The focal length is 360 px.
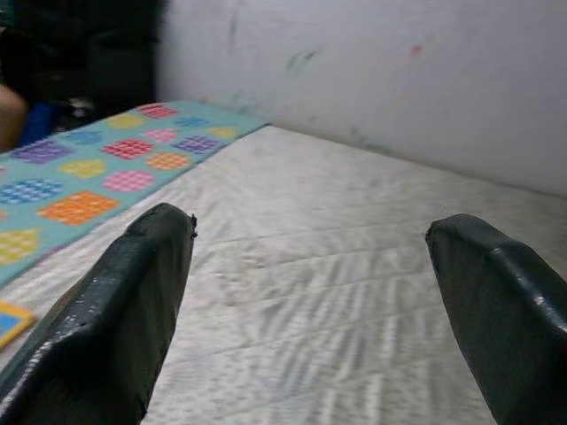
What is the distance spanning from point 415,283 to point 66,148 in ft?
3.560

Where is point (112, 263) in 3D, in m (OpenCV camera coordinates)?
(-0.031, 0.010, 0.066)

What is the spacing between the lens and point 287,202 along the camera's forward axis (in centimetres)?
99.9

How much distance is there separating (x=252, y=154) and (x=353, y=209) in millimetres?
433

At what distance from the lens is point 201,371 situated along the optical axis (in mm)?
540

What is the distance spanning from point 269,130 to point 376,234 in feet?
2.434

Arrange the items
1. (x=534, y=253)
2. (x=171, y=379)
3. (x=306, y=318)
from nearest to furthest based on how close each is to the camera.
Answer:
(x=534, y=253) → (x=171, y=379) → (x=306, y=318)

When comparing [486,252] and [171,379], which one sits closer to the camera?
[486,252]

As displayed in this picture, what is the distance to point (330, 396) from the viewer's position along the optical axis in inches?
20.85

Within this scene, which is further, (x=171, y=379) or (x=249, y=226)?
(x=249, y=226)

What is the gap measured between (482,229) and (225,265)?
696 mm

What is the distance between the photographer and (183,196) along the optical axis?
965 millimetres

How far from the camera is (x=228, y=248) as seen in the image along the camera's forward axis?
79.8cm

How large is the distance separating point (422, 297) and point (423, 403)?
240mm

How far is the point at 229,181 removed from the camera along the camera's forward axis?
1061 millimetres

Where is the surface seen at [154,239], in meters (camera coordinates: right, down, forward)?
(-0.027, 0.006, 0.076)

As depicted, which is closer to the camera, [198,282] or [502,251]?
[502,251]

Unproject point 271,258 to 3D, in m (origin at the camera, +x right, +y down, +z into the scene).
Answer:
(-0.023, 0.104, 0.788)

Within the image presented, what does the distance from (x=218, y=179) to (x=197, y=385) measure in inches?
25.68

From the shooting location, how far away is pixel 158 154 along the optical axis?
1.161m

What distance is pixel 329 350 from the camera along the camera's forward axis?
23.58 inches

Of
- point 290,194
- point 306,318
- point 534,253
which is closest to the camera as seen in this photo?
point 534,253

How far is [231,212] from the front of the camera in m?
0.922
